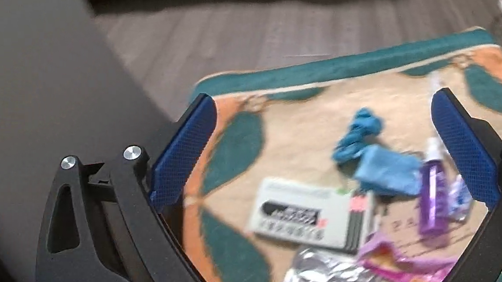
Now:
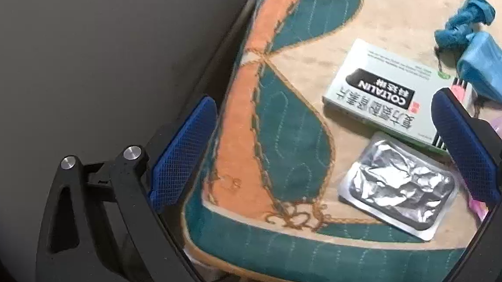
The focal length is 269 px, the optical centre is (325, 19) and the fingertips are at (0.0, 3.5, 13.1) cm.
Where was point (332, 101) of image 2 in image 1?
[256, 230]
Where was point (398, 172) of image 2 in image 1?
[323, 271]
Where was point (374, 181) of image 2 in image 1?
[306, 280]
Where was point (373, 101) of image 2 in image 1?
[286, 226]
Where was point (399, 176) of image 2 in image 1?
[323, 275]
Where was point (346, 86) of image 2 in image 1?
[263, 218]
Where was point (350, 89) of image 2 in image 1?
[266, 219]
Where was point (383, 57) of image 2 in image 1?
[287, 189]
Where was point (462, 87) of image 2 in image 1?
[361, 197]
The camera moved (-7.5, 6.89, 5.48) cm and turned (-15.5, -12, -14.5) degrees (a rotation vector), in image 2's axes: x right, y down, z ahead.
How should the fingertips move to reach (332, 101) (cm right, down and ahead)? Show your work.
In image 1: (256, 230)
Lens distortion: too large to triangulate
Depth: about 22.5 cm
Right of the camera: about 0.6 cm
Down from the camera: about 7.1 cm
From the fingertips = (right, down, depth) - fingertips = (0.6, 7.1, 22.5) - (0.0, 3.5, 13.1) = (0.6, 3.6, 9.4) cm
Between the fingers? no
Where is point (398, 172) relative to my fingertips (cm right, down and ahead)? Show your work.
In image 1: (323, 271)
Lens distortion: too large to triangulate
Depth: about 19.1 cm
Right of the camera: about 6.0 cm
Down from the camera: about 12.7 cm
From the fingertips = (right, down, depth) - fingertips = (6.0, 12.7, 19.1) - (0.0, 3.5, 13.1) = (6.0, 9.2, 6.0) cm
Between the fingers? no
